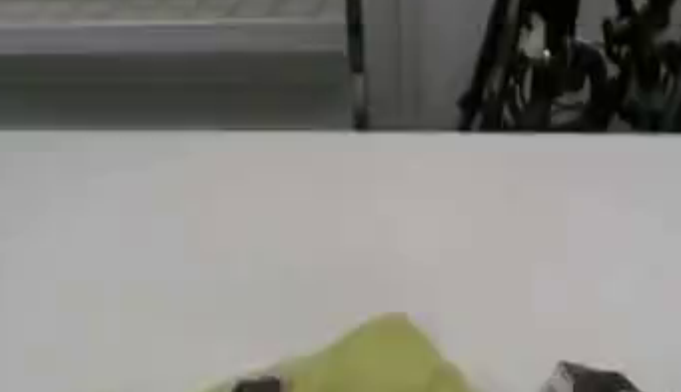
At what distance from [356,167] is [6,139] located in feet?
0.725

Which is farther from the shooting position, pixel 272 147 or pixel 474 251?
pixel 272 147

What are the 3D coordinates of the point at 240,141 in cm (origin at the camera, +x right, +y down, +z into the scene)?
(-5.7, -3.1, 40.2)

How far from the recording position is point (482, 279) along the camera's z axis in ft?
0.882

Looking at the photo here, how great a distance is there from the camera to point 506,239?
0.958 ft

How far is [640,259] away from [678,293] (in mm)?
26

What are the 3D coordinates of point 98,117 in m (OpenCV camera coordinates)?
(-0.460, -0.148, 1.347)

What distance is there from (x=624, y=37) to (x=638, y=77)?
2.85 inches

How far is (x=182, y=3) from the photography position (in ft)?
3.162

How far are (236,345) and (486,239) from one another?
0.119 m

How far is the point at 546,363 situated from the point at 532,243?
75 millimetres

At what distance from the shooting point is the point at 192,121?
132.1cm

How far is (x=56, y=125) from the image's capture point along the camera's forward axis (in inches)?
54.03

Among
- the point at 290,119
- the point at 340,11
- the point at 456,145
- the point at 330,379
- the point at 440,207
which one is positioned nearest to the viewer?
the point at 330,379

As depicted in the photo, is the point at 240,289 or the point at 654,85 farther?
the point at 654,85

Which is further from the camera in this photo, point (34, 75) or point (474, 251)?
point (34, 75)

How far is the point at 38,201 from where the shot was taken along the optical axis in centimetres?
35.8

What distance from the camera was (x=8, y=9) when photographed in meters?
0.977

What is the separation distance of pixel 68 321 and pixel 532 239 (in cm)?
19.6

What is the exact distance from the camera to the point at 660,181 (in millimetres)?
324

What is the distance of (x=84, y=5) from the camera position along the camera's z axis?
979mm

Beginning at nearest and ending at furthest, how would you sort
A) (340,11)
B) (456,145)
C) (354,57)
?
(456,145) < (354,57) < (340,11)

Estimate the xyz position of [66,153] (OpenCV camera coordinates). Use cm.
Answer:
(-15.7, -2.4, 40.5)
